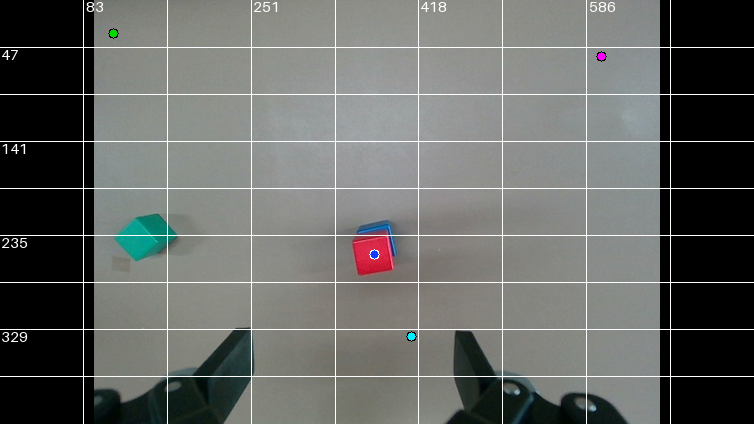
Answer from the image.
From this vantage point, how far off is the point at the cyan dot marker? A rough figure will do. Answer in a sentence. The point at the cyan dot marker has a depth from the camera of 0.58 m.
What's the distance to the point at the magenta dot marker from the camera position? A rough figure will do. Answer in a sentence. In camera coordinates, the point at the magenta dot marker has a depth of 0.51 m.
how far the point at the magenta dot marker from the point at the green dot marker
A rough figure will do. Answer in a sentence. The 3D distance between the point at the magenta dot marker and the point at the green dot marker comes to 0.74 m.
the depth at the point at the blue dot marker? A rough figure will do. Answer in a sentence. The point at the blue dot marker appears at a camera distance of 0.46 m.
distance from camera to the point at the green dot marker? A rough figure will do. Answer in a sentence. Measured from the camera, the point at the green dot marker is 0.52 m away.
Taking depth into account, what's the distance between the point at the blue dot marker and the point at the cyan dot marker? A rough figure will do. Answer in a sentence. Measured in 3D, the distance from the point at the blue dot marker to the point at the cyan dot marker is 0.20 m.
